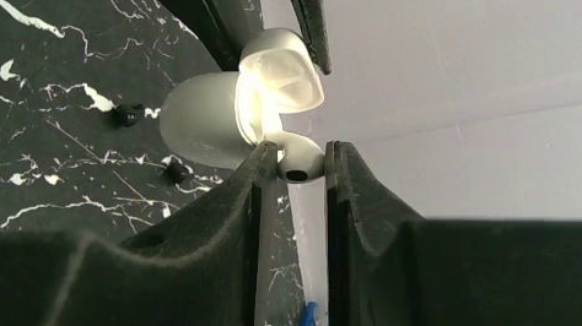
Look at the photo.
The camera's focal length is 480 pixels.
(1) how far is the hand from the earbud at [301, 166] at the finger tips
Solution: It's 0.6 centimetres.
